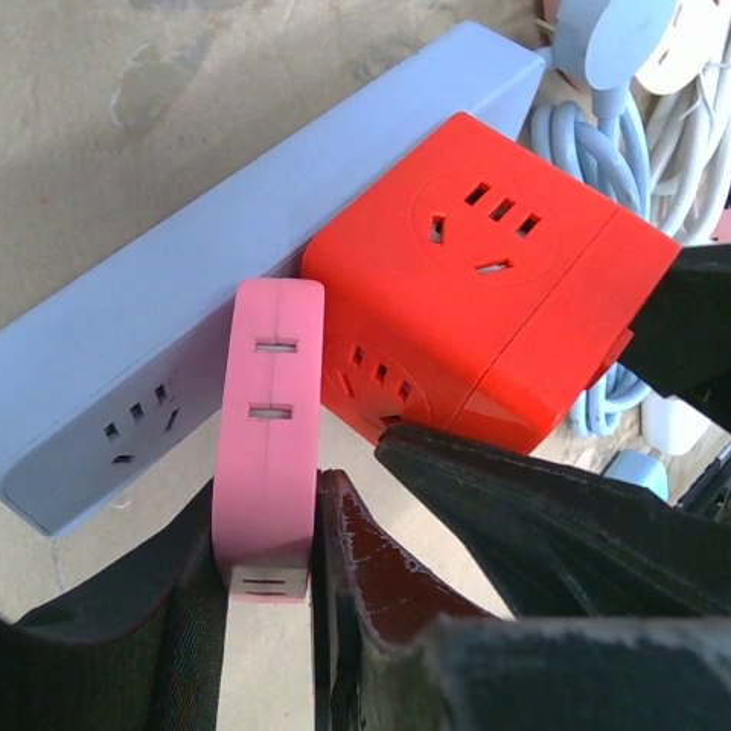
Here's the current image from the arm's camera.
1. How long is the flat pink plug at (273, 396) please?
I'd put the flat pink plug at (273, 396) at 5.8 cm.
